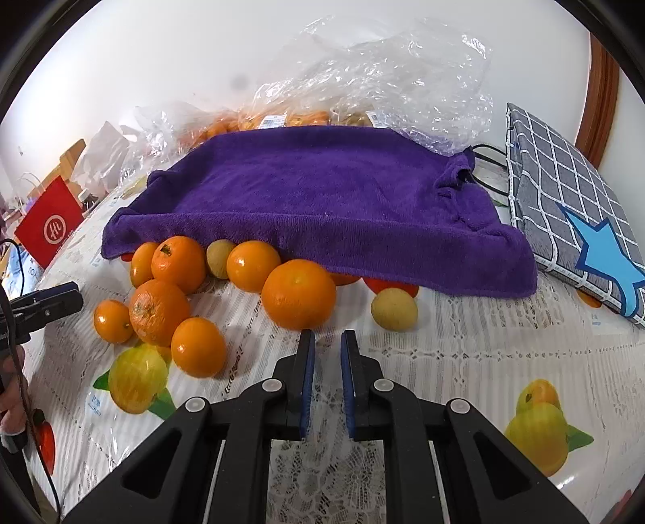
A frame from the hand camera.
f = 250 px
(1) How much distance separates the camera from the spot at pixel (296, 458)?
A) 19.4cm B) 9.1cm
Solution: B
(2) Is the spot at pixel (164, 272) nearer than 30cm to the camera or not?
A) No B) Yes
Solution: B
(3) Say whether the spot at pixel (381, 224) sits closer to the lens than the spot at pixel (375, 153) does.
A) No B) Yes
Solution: B
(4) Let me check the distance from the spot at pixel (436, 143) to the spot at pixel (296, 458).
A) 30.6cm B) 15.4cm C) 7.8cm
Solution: A
